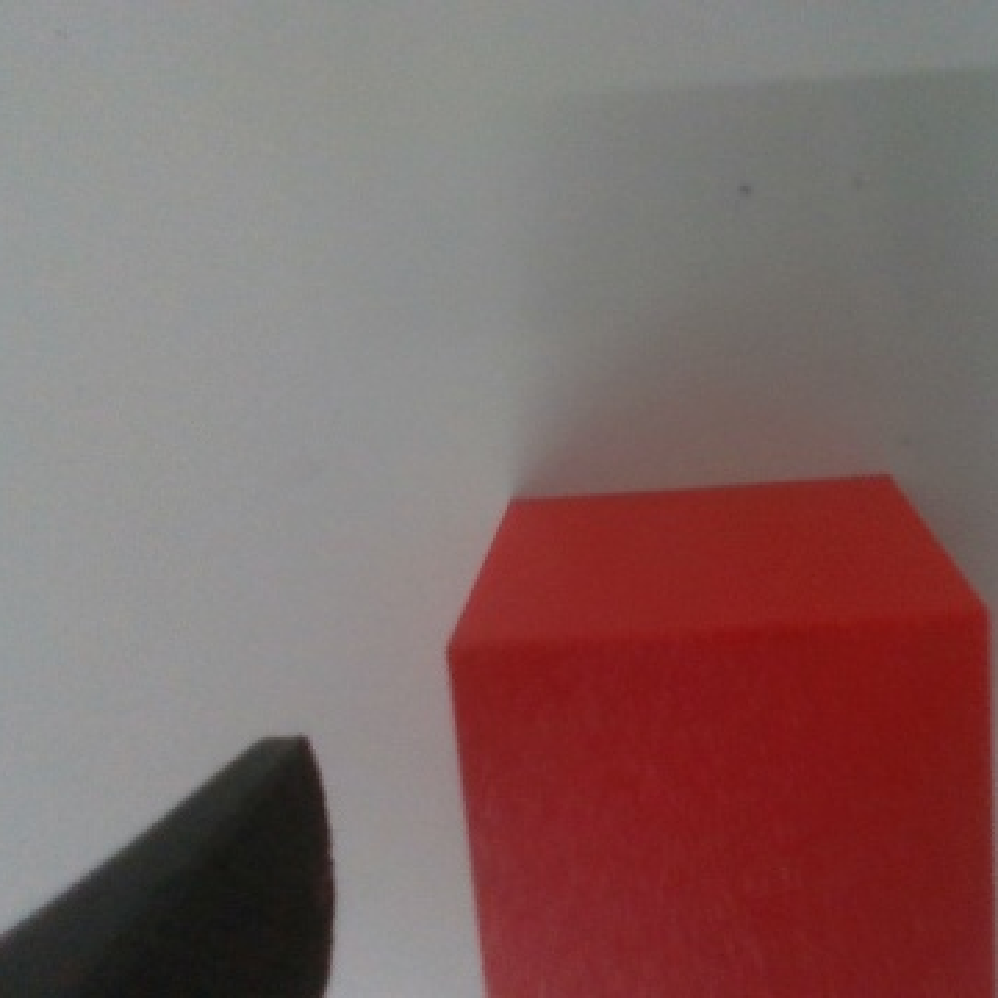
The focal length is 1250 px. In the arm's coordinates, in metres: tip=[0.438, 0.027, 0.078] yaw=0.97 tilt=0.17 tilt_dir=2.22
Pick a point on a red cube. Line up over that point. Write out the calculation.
Red cube: pixel (722, 724)
Where the gripper would land: (721, 826)
Gap right in the picture ≈ 0.000 m
Gap up in the picture ≈ 0.012 m
Picture right, in the arm's axes = (cos(yaw), sin(yaw)) = (cos(0.97), sin(0.97)) = (0.565, 0.825)
Picture up, in the arm's axes = (-sin(yaw), cos(yaw)) = (-0.825, 0.565)
Move = gap right × picture right + gap up × picture up = 0.000 × (0.565, 0.825) + 0.012 × (-0.825, 0.565) = (-0.010, 0.007) m
New position = tip + move = (0.438, 0.027) + (-0.010, 0.007) = (0.428, 0.034) m
Distance to move = √((-0.010)² + 0.007²) = 0.012 m
Lined up before moving (within 0.02 m)? 0.012 < 0.02, so yes
